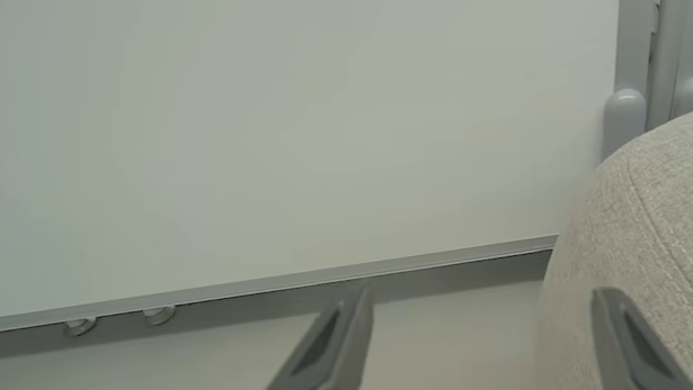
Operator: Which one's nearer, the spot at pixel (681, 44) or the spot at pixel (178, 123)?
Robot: the spot at pixel (681, 44)
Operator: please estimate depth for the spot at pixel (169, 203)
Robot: 61.6 cm
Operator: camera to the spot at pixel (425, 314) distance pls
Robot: 61.7 cm
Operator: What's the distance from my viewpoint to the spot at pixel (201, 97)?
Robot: 55.9 cm
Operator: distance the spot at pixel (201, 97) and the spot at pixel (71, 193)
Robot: 17.6 cm
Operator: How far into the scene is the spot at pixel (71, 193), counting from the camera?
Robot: 62.2 cm
